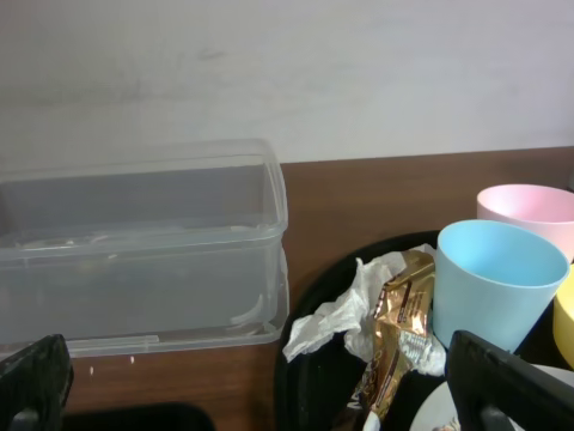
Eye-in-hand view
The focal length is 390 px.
Operator: Compared with the left side of the image, does the right side show more or less of the light-blue cup?
Robot: More.
Operator: On a centred gripper, which side is a bumper pad against the light-blue cup least needed, left or right?
Robot: Left.
